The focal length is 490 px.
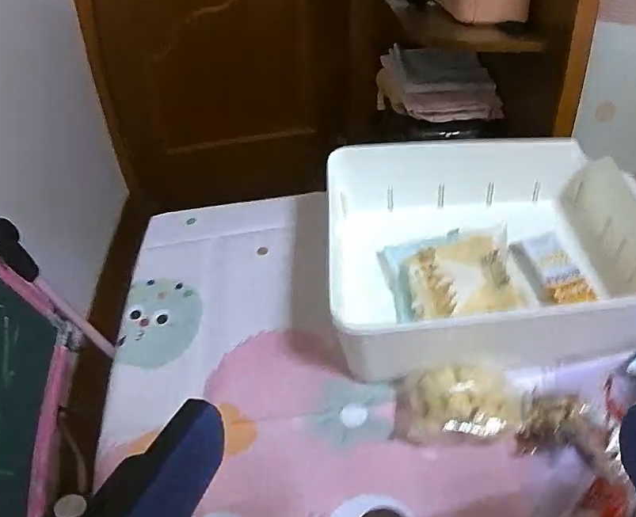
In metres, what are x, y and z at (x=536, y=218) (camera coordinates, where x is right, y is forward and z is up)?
(0.254, 0.529, 0.049)

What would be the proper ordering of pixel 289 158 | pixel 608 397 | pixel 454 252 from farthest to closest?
pixel 289 158 → pixel 454 252 → pixel 608 397

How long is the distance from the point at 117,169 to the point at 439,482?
1.60 metres

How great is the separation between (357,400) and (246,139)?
1.39 m

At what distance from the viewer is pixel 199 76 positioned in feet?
4.83

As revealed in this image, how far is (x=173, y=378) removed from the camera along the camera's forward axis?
429mm

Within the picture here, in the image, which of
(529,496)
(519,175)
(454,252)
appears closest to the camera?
(529,496)

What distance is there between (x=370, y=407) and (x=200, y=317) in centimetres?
19.5

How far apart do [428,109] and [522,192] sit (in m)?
0.69

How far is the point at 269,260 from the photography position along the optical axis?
0.52 meters

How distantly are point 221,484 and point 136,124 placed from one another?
1.48 metres

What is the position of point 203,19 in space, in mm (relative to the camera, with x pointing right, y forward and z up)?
(-378, 1343, 722)

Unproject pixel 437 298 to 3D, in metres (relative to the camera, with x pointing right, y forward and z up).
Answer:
(0.106, 0.422, -0.035)

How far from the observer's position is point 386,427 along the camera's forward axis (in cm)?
37.0

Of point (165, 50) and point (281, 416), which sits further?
point (165, 50)

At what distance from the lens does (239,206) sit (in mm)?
601

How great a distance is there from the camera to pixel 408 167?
1.705 ft

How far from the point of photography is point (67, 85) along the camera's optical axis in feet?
4.08

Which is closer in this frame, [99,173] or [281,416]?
[281,416]

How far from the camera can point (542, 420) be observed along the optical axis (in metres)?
0.33

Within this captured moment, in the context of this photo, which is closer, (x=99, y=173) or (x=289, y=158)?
(x=99, y=173)

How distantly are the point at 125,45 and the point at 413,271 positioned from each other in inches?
53.30

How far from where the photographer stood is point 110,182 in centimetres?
155.7
